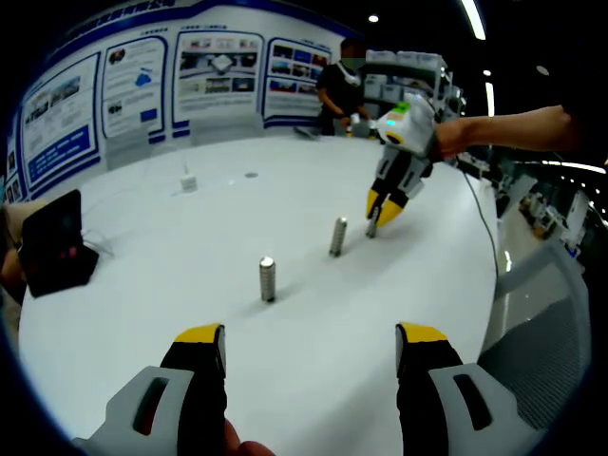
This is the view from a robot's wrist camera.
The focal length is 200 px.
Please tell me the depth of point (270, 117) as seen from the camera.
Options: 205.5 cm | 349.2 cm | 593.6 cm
205.5 cm
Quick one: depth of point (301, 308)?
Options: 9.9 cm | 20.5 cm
20.5 cm
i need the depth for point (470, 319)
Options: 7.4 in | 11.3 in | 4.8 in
7.4 in
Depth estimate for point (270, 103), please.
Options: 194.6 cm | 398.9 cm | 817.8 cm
194.6 cm
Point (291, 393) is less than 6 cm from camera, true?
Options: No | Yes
No
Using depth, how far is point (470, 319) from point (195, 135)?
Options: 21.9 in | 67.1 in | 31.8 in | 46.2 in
46.2 in
